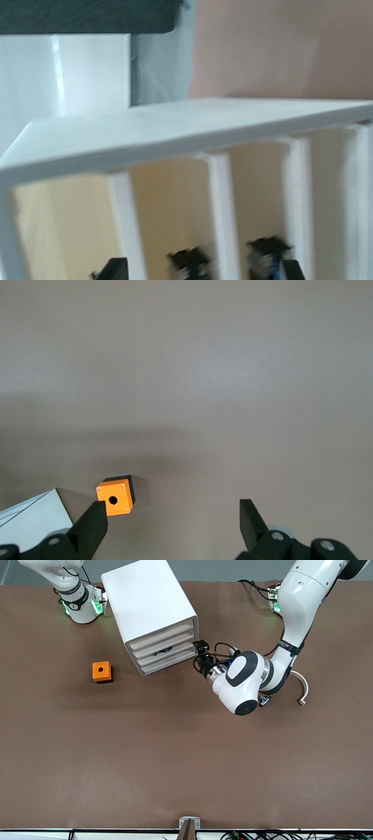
Q1. Need to know the nearer one: the slats @ [224, 231] or the surface at [0, 265].
A1. the surface at [0, 265]

Q2. Of the surface at [220, 64] and the surface at [166, 259], which is a longer way from the camera?
A2. the surface at [220, 64]

Q3. Compare the depth of the surface at [289, 134] and the surface at [350, 216]; which is closer to the camera?
A3. the surface at [289, 134]

Q4. Give me the depth of the surface at [260, 204]. (in cm)
A4. 32.9cm

Q5. Compute the depth of the surface at [272, 233] in camera coordinates. (in cm)
A5. 32.9cm

